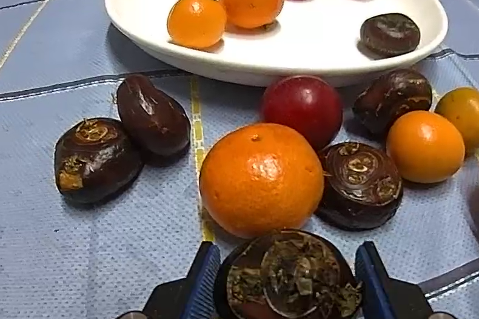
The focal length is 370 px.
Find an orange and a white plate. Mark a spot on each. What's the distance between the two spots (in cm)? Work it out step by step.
Orange: at (262, 180), depth ≈ 12.8 cm
White plate: at (313, 39), depth ≈ 25.3 cm
Gap across the image ≈ 9.6 cm
Depth gap = 25.3 − 12.8 = 12.5 cm
Distance = √(gap across the image² + depth gap²) = √(9.6² + 12.5²) = 15.8 cm
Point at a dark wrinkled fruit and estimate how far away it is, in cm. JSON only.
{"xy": [97, 161], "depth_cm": 14.3}
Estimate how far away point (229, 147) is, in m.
0.133
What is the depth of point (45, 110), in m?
0.191
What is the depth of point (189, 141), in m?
0.170
